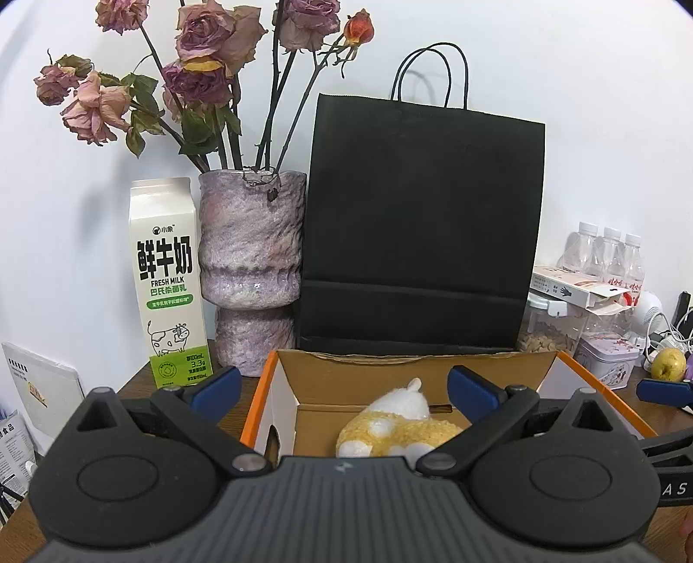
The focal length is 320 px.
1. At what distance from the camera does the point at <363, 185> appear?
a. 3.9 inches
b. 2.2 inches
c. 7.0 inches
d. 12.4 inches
d
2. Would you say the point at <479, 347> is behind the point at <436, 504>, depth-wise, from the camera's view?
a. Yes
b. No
a
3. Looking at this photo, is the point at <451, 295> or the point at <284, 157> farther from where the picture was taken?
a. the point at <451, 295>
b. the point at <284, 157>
b
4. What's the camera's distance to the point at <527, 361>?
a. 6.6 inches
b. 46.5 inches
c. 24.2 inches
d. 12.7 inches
d
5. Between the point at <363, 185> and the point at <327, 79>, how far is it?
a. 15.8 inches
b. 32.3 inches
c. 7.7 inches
c
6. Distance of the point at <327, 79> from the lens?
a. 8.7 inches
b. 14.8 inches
b
